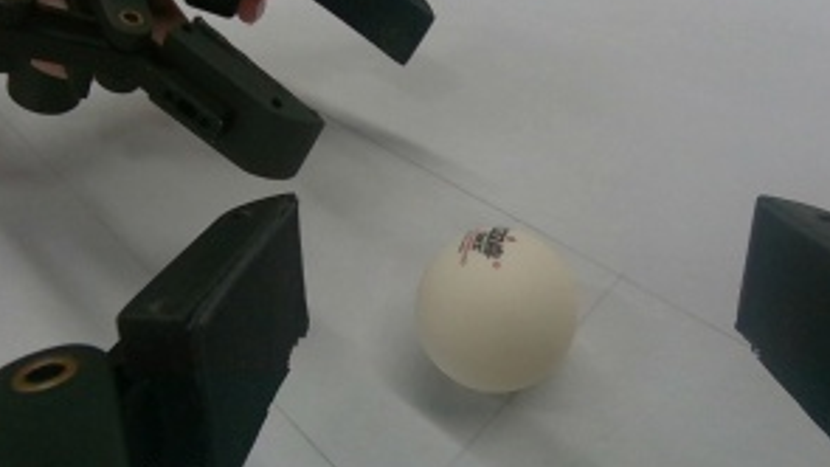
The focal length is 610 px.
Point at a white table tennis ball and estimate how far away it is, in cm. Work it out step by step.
Pixel: (499, 302)
Edges: (496, 229), (496, 392)
Size in pixels = 392 - 229 = 163 px
True size ≈ 3.8 cm
Depth = focal length * true size / size in pixels = 610 * 3.8 / 163 = 14.2 cm
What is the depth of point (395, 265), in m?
0.19
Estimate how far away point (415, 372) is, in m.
0.17
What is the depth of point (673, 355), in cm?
16.1
